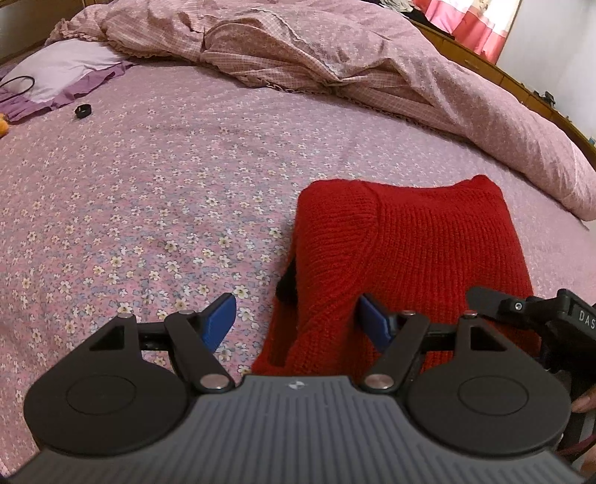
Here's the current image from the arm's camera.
From the camera, how far is the red knit garment at (402, 257)?
Answer: 6.7in.
From the camera, how far is the bare floral bedsheet at (149, 179)?
Answer: 10.5in.
From the camera, how far is the surface at (215, 340)?
Answer: 4.2in.
From the camera, how far is the rumpled pink quilt at (335, 63)?
Answer: 19.8in.
From the camera, how far is the surface at (453, 172)?
Answer: 17.9in.
From the camera, how far is the surface at (321, 38)?
Answer: 19.3in.
Tell me the distance from the viewpoint to the surface at (224, 23).
Answer: 18.6in.
